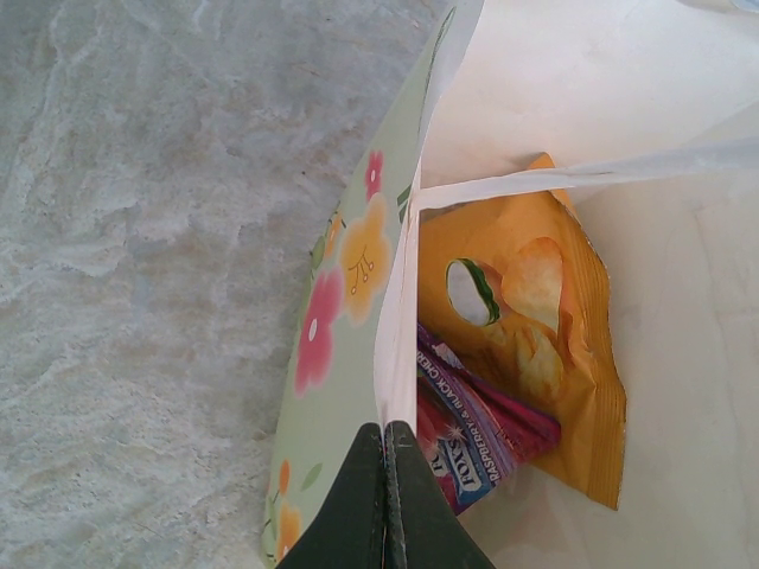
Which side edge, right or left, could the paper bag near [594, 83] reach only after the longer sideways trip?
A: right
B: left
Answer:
B: left
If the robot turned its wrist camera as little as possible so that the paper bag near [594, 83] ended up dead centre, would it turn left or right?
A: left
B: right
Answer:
B: right
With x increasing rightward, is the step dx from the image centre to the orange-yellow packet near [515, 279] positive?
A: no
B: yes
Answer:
B: yes
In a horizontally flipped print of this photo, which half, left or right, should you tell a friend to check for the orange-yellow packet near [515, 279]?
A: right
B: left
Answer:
B: left
